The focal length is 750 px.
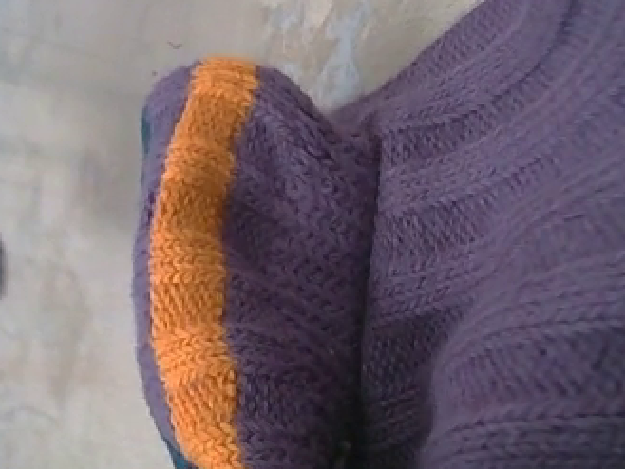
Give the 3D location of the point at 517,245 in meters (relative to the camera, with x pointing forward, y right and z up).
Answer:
(0.079, 0.021, -0.001)

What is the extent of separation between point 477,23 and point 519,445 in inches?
2.27

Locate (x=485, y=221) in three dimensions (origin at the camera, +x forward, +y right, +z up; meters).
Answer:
(0.091, 0.020, 0.002)

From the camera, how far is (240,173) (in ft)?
0.319

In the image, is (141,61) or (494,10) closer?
(494,10)

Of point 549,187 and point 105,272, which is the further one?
point 105,272

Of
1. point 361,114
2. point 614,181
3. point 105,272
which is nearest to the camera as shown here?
point 614,181

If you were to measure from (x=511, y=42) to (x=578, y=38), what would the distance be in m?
0.012

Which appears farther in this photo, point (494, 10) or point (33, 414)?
point (33, 414)

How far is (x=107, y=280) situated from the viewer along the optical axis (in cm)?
22.5

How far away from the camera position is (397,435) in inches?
3.58

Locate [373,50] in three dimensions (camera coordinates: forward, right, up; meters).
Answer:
(0.128, 0.010, 0.031)

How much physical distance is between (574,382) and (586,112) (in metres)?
0.030

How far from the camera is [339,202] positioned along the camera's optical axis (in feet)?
0.330

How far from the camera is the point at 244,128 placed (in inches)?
3.94

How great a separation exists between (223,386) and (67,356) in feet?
0.595

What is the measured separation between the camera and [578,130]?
8.0 cm

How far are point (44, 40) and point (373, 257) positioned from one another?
327 mm

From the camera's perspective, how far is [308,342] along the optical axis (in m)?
0.092

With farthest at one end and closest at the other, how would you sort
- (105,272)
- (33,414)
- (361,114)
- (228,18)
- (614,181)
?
(33,414), (105,272), (228,18), (361,114), (614,181)

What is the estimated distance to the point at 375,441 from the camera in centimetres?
9.3

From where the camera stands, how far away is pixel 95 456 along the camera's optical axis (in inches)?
8.19

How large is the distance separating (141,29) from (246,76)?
149 mm
